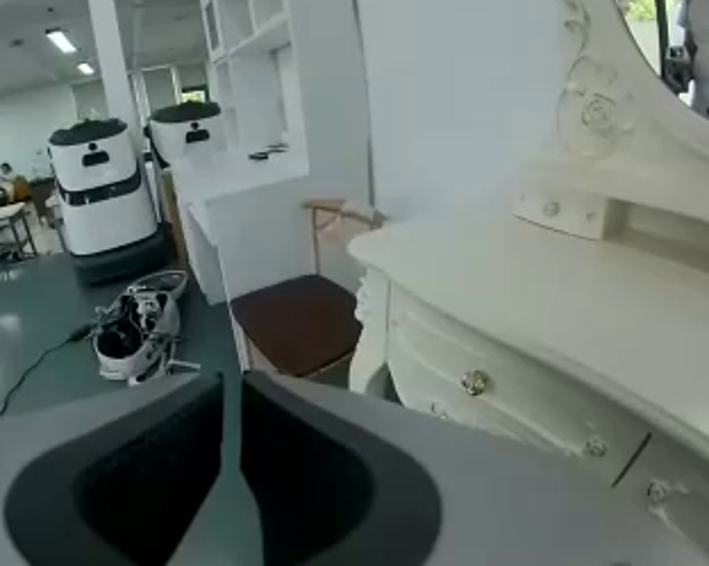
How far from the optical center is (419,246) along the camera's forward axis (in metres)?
0.653

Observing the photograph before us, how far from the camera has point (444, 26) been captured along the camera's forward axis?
0.815 m

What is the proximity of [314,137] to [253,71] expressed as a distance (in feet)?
2.914

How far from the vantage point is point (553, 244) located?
24.16 inches

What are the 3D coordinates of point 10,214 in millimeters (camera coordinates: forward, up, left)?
(2544, 630, 3810)

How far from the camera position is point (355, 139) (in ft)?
4.039

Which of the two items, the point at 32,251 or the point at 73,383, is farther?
the point at 32,251

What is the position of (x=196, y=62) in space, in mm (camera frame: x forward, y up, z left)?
(3537, 2871, 1906)

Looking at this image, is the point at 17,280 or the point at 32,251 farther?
the point at 32,251

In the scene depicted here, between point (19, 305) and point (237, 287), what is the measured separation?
7.386 ft

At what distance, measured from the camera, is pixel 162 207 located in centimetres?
251.0

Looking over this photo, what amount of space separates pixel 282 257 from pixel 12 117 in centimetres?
551.2

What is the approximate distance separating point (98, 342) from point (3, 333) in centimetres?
111.0

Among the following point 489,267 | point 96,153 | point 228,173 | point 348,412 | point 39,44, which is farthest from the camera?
point 39,44

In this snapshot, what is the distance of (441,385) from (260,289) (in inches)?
33.10

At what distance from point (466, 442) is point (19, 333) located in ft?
8.928

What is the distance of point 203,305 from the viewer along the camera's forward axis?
2007 millimetres

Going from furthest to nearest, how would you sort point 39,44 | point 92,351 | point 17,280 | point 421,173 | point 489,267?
point 39,44, point 17,280, point 92,351, point 421,173, point 489,267

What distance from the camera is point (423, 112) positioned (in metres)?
1.016

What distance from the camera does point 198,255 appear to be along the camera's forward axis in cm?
188.7

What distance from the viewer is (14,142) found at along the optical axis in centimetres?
318.3

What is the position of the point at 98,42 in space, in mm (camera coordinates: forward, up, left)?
(2039, 2199, 2210)

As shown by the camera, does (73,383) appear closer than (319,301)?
No
